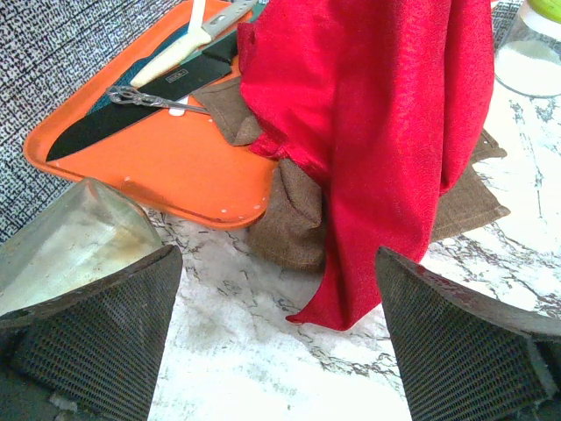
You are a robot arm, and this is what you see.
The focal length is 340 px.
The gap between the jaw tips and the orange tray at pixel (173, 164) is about 166 millimeters.
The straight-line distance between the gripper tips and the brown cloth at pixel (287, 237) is 72 millimeters.
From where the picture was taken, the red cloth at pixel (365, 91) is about 207 millimeters away.
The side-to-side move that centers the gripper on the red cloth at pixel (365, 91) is 58 millimeters right.
